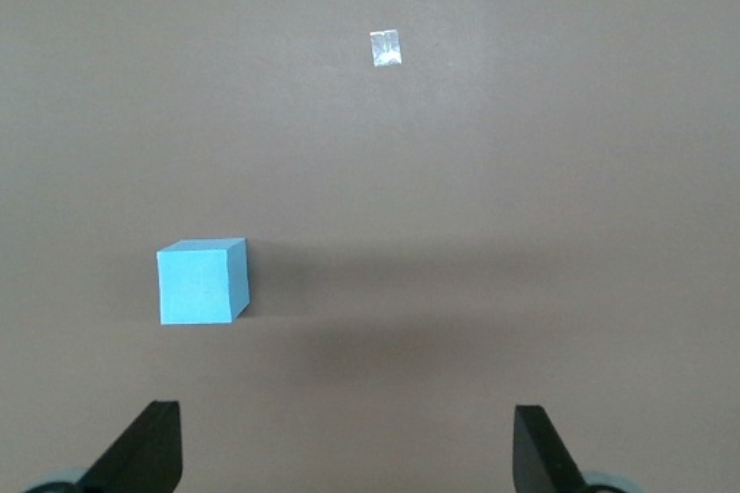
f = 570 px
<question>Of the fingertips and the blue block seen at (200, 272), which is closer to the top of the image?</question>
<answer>the blue block seen at (200, 272)</answer>
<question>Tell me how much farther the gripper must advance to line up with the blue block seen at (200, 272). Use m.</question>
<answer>0.283</answer>
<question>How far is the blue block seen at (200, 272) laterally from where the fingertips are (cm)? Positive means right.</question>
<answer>-13.7</answer>
